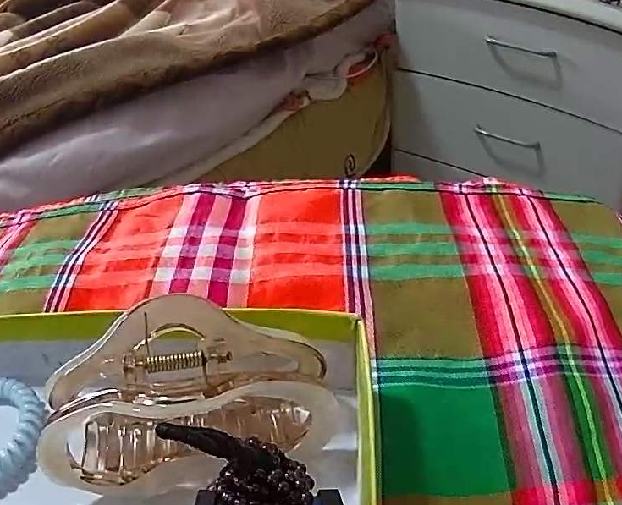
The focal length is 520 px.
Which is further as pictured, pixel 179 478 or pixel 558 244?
pixel 558 244

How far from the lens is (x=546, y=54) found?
24.15 inches

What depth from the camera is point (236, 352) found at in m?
0.138

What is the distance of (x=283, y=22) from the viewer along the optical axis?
0.650m

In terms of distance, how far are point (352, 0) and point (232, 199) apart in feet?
1.791

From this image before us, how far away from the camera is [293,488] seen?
10.9 cm

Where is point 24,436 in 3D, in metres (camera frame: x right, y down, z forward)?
(-0.100, 0.060, 0.153)

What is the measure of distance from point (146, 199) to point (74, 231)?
0.044 m

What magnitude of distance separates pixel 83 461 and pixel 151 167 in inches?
17.39

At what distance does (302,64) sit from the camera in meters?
0.663

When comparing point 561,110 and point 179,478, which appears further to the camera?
point 561,110

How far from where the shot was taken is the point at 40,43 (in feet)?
2.743

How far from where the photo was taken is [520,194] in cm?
27.6

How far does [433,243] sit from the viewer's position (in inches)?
9.41

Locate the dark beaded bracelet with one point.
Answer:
(267, 503)

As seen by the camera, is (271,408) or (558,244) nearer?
(271,408)

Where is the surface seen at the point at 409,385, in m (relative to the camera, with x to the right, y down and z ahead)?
(0.035, 0.045, 0.177)

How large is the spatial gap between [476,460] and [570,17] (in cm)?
64.1
